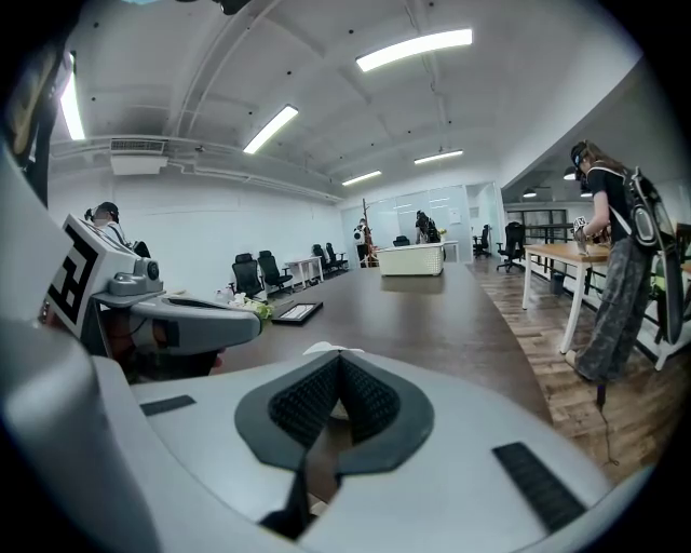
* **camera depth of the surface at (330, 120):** 2.81 m
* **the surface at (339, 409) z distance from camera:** 0.15 m
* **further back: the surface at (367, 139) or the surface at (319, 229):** The surface at (319, 229)
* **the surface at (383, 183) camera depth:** 4.95 m
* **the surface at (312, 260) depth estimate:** 4.70 m
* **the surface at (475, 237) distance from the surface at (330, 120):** 4.98 m
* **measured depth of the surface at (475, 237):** 4.07 m
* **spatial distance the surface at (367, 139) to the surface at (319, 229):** 3.04 m
